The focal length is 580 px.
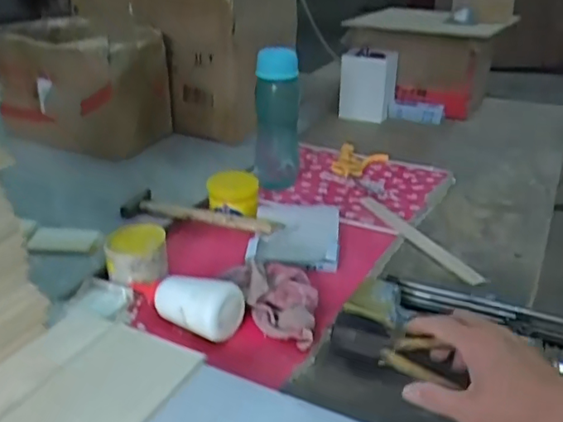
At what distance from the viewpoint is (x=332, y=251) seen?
0.79 meters

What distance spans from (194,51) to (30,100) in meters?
0.36

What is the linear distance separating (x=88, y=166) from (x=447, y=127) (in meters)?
0.85

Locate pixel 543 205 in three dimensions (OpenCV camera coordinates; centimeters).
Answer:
(39.5, -0.8, 88.1)

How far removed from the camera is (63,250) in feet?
2.67

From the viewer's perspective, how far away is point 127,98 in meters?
1.13

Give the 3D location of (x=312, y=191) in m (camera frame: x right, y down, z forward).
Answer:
(0.057, -0.035, 1.064)

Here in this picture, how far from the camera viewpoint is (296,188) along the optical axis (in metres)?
1.08

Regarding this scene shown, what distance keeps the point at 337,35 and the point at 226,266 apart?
4.153 ft

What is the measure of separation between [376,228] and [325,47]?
1.27 m

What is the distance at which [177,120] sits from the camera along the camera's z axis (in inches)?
52.63

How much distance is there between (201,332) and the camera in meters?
0.65

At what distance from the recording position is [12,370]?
0.57m

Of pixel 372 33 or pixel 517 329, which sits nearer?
pixel 517 329

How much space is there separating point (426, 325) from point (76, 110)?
0.88 m

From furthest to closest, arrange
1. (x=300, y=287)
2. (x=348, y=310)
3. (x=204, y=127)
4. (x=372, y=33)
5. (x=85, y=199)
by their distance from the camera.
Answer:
(x=372, y=33) → (x=204, y=127) → (x=85, y=199) → (x=300, y=287) → (x=348, y=310)

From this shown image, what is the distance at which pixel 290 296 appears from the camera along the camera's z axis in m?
0.70

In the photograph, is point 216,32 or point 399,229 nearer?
point 399,229

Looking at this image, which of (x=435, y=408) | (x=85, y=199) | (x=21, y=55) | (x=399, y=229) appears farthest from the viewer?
(x=21, y=55)

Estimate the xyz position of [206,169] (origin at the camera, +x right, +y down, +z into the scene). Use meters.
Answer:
(-0.142, -0.079, 1.110)

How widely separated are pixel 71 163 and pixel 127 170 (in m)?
0.10

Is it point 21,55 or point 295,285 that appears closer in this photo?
point 295,285

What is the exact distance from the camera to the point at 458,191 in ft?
3.23
